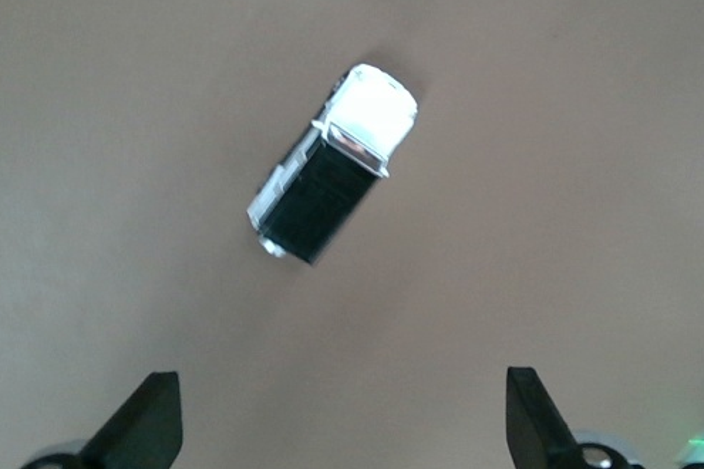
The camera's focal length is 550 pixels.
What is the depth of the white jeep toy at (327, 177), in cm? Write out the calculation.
Physical size: about 14.0 cm
Opposite edges: (271, 254), (398, 80)
Size in the image = sqrt((398 - 271)^2 + (254 - 80)^2) = 215 px
Distance = focal length * physical size / size in the image = 550 * 14.0 / 215 = 35.8 cm
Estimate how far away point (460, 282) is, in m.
0.422
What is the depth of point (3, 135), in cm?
33.3
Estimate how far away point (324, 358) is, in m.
0.421
